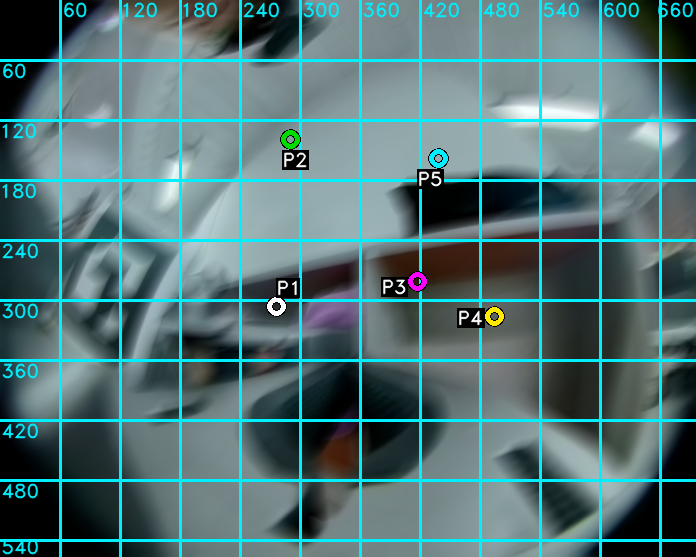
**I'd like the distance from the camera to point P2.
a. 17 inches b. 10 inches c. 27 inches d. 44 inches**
c

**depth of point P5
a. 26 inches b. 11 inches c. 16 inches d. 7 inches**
b

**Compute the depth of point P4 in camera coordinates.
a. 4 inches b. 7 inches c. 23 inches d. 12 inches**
b

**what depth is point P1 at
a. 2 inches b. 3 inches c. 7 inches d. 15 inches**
d

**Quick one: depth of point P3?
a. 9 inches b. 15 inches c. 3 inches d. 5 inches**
a

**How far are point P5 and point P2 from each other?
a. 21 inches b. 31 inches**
b

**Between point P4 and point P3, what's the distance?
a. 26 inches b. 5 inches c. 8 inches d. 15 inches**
b

